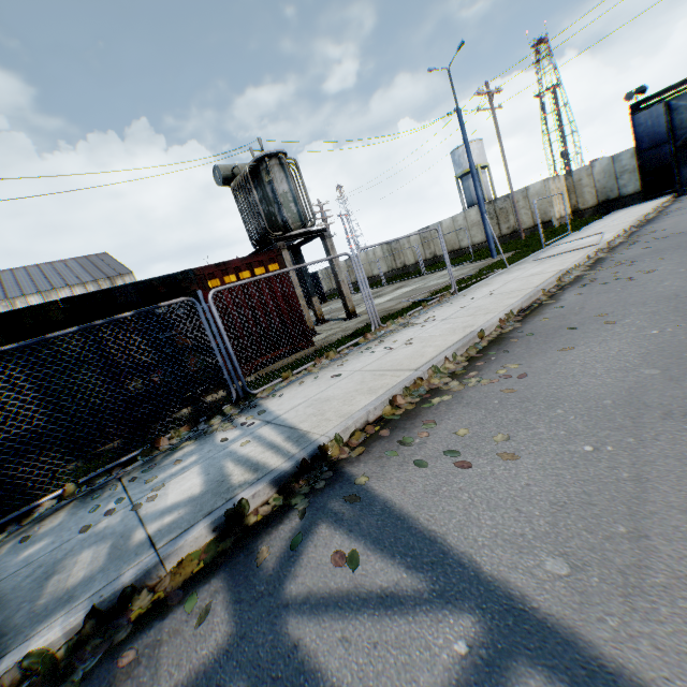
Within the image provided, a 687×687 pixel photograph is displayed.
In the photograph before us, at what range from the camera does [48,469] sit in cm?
661

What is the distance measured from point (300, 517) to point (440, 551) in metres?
1.29

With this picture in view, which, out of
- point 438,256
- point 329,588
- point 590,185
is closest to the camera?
point 329,588

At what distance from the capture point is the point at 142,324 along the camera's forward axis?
757 centimetres

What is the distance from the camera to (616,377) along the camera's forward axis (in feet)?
11.5

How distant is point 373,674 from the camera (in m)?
1.66

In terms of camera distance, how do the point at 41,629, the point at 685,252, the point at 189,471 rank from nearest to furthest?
1. the point at 41,629
2. the point at 189,471
3. the point at 685,252

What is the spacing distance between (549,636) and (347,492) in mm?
1806

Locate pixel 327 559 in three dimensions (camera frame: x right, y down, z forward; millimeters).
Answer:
(-111, 1540, 2445)

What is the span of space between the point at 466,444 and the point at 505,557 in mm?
1273

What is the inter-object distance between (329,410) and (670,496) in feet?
11.2

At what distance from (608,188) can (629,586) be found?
30.7 metres

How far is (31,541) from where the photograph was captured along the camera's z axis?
151 inches

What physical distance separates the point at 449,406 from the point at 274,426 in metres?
2.38

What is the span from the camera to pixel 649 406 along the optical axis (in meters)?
2.90

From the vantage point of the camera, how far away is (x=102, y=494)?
449 cm

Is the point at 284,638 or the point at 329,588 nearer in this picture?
the point at 284,638

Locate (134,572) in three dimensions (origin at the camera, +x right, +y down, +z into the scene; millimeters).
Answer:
(-1638, 1798, 2695)

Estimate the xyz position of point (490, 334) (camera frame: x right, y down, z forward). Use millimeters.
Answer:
(2688, -167, 6301)

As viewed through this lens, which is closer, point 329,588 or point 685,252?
point 329,588

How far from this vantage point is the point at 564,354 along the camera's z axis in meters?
4.45

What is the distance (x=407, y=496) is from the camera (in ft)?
9.23

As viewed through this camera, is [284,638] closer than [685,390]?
Yes
